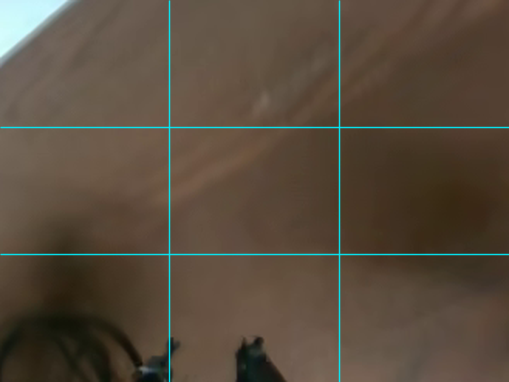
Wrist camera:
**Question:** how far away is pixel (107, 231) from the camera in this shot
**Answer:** 432 mm

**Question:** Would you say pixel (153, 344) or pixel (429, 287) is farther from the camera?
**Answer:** pixel (153, 344)

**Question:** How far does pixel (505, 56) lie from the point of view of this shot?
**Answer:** 361 mm

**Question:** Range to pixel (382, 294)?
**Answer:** 325 mm

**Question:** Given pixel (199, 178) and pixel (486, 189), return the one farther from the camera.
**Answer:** pixel (199, 178)

